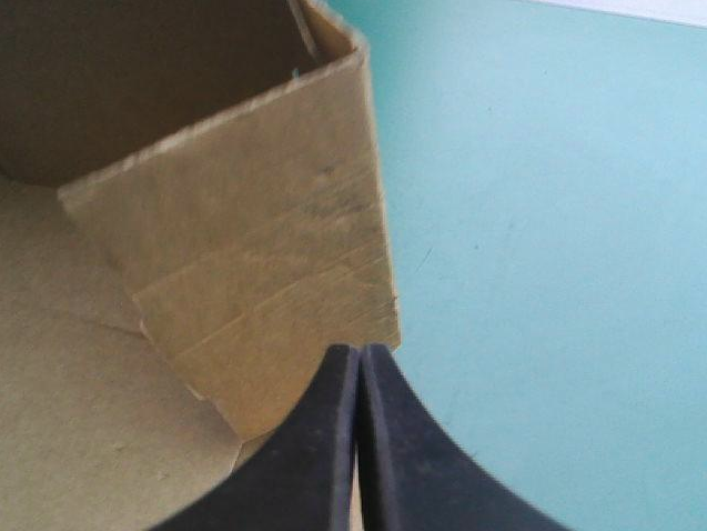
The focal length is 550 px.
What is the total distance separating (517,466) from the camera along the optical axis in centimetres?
32.9

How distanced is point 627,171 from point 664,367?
184 millimetres

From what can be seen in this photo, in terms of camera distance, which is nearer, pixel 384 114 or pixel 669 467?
pixel 669 467

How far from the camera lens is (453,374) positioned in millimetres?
363

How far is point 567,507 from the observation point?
0.316m

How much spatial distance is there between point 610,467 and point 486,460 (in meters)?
0.071

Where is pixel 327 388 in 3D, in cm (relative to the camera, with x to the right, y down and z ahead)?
(-0.5, 2.2, 9.8)

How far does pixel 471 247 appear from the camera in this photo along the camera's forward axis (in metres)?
0.426

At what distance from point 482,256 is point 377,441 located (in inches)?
13.85

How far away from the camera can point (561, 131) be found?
50.4 centimetres

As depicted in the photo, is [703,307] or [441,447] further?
[703,307]

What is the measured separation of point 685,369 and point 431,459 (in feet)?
1.160

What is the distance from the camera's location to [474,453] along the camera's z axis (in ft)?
1.093

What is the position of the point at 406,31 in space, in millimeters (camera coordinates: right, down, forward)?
(60, -263, 609)

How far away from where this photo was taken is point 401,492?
69 millimetres

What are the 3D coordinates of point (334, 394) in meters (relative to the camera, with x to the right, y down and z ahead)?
(-0.003, 0.022, 0.096)

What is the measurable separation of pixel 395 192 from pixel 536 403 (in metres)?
0.201

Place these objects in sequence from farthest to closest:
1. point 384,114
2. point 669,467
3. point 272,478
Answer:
point 384,114, point 669,467, point 272,478

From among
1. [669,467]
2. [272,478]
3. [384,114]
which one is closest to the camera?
[272,478]

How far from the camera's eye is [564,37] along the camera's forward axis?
595 mm

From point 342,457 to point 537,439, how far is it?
0.963ft

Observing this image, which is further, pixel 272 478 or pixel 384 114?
pixel 384 114

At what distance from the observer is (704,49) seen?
57.8 cm
